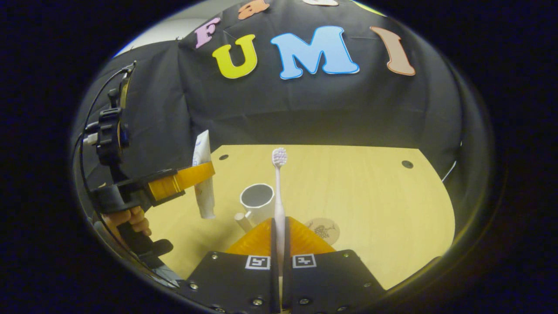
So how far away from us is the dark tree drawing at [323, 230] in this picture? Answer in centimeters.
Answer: 25.6
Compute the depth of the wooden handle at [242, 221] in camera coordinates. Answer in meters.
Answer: 0.208
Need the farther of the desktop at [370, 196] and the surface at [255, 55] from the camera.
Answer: surface at [255, 55]
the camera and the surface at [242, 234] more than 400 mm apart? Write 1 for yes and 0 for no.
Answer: 0
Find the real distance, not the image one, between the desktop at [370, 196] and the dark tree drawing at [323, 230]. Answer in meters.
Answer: 0.176
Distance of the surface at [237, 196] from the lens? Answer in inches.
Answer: 16.8
